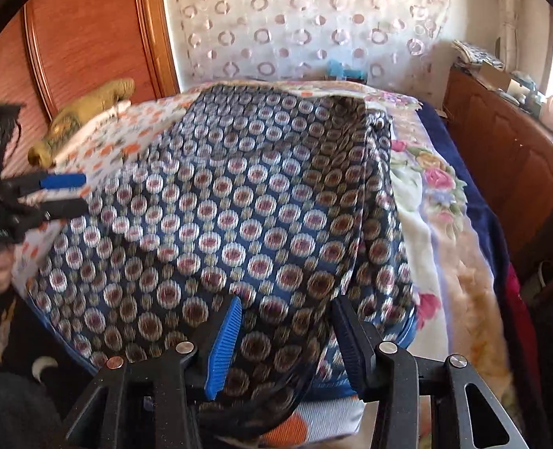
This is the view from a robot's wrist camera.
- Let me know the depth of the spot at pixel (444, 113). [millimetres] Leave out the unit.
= 1456
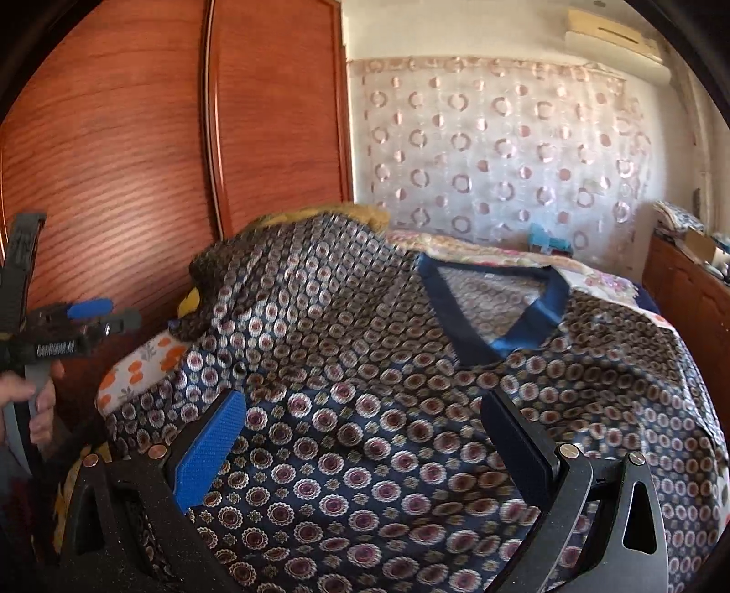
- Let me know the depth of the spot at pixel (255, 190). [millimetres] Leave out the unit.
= 834
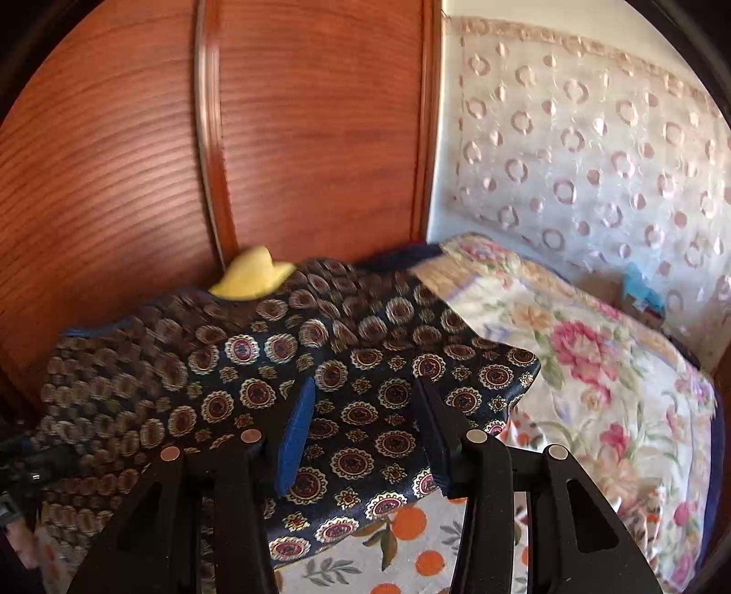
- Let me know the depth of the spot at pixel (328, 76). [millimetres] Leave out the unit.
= 511
